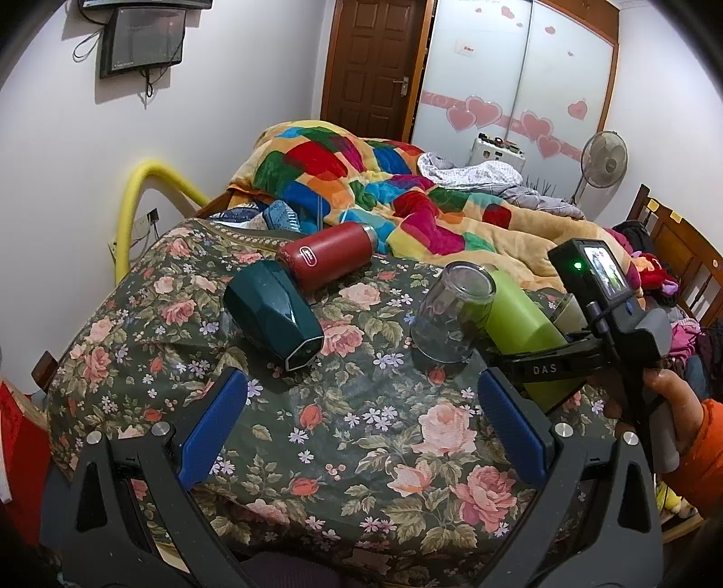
**Question:** Distance of the spot at pixel x=450, y=244 from the lens? Round it. Answer in a sentence.
**Answer:** The spot at pixel x=450, y=244 sits 62 cm from the camera.

**Question:** Camera distance of the spot at pixel x=434, y=263? Round it. Answer in a sentence.
**Answer:** The spot at pixel x=434, y=263 has a depth from the camera of 54 cm.

**Question:** ok so the spot at pixel x=184, y=226 and the spot at pixel x=418, y=73, which one is further away from the camera in this shot
Answer in a sentence.
**Answer:** Of the two, the spot at pixel x=184, y=226 and the spot at pixel x=418, y=73, the farther is the spot at pixel x=418, y=73.

**Question:** Range to the spot at pixel x=289, y=118? Round it. Answer in a sentence.
**Answer:** The spot at pixel x=289, y=118 is at a depth of 205 cm.

**Question:** Which is farther away in this picture, the spot at pixel x=177, y=398 or the spot at pixel x=459, y=151? Answer in a sentence.
**Answer:** Between the spot at pixel x=177, y=398 and the spot at pixel x=459, y=151, the object deeper in the scene is the spot at pixel x=459, y=151.

**Question:** Distance, the spot at pixel x=177, y=398 to the spot at pixel x=450, y=244? Round it. Answer in a sentence.
**Answer:** In the real scene, the spot at pixel x=177, y=398 and the spot at pixel x=450, y=244 are separated by 60 cm, point to point.

